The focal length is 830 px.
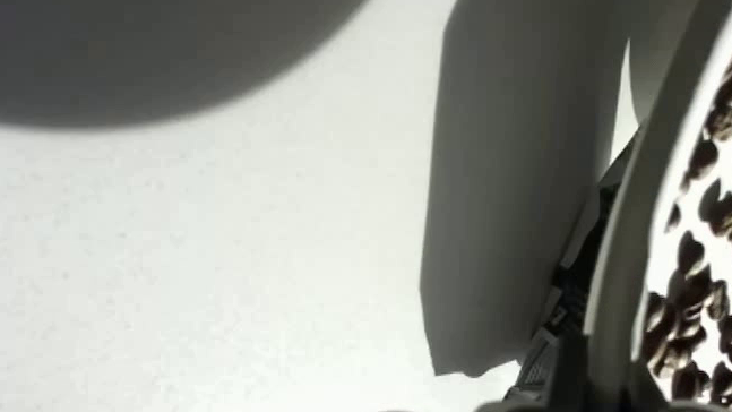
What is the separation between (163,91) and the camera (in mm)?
187

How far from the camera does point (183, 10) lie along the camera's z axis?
18.7 cm

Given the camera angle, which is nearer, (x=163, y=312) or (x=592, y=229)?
(x=163, y=312)

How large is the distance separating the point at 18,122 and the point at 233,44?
5.2 centimetres

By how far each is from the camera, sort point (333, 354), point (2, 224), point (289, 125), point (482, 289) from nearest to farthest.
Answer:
point (2, 224) → point (289, 125) → point (333, 354) → point (482, 289)

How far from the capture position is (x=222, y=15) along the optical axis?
0.638ft

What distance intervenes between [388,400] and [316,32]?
4.92 inches

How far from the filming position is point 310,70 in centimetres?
21.7

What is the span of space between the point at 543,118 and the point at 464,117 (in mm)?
50

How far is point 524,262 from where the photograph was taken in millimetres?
319

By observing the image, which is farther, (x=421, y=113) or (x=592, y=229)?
(x=592, y=229)

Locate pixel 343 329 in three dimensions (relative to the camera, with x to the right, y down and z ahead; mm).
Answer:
(-7, 38, 250)

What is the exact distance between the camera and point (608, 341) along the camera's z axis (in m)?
0.14

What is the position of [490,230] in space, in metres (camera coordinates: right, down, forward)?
(0.045, 0.009, 0.295)

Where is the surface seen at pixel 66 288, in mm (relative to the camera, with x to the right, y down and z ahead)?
(-62, 18, 179)

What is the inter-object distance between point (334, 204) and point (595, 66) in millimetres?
148

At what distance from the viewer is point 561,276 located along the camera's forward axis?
339mm

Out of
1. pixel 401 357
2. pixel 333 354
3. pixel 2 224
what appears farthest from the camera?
pixel 401 357

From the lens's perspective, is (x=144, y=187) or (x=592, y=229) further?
(x=592, y=229)

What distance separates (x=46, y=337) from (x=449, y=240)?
0.14m

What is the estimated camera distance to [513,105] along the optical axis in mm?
290

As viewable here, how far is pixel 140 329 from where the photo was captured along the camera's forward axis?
0.20 m

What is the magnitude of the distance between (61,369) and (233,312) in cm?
4.6
